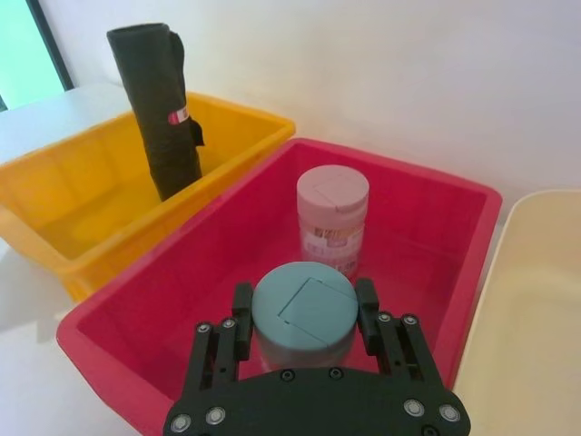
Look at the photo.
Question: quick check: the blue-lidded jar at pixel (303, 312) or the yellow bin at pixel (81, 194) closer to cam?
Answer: The blue-lidded jar

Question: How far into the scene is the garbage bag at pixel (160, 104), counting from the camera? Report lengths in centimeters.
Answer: 29.8 cm

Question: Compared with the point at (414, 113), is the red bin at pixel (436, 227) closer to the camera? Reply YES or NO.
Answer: YES

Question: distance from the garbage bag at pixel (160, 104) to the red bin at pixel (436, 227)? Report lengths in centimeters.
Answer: 24.9 cm

